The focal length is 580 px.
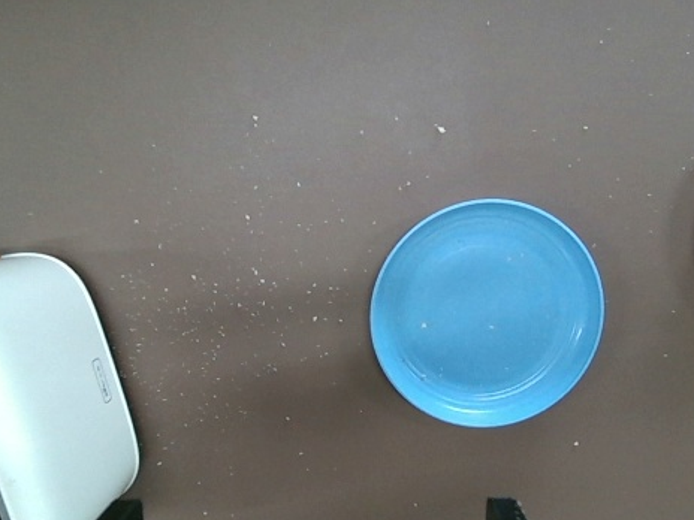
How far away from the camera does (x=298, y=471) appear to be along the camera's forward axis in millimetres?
527

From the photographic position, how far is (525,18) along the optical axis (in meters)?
0.48

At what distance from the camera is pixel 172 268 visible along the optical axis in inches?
19.78

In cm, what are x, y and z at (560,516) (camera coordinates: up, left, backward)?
(-24.6, -20.4, -53.6)

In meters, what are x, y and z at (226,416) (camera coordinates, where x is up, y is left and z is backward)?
(-0.142, 0.109, -0.520)

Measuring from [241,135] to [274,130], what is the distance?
0.091ft

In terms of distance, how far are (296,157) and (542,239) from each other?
21.8 centimetres

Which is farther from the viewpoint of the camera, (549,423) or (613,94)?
(549,423)

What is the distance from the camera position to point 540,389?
50.4 centimetres

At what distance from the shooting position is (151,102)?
1.593 ft

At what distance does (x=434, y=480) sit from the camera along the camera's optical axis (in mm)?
530

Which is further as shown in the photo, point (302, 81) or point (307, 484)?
point (307, 484)

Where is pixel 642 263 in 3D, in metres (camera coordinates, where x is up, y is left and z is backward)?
(-0.004, -0.261, -0.507)

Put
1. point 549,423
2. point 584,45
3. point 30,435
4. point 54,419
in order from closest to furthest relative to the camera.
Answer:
point 30,435, point 54,419, point 584,45, point 549,423

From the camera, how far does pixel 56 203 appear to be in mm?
494

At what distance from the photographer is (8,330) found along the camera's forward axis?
37.3 centimetres

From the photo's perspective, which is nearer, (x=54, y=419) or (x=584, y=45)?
(x=54, y=419)

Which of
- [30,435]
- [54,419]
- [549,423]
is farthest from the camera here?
[549,423]

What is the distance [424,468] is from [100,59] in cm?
45.2

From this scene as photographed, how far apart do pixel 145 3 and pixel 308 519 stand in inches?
18.57

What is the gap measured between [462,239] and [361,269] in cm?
9.1

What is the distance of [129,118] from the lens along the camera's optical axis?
1.597 ft

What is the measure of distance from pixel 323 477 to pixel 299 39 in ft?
1.26
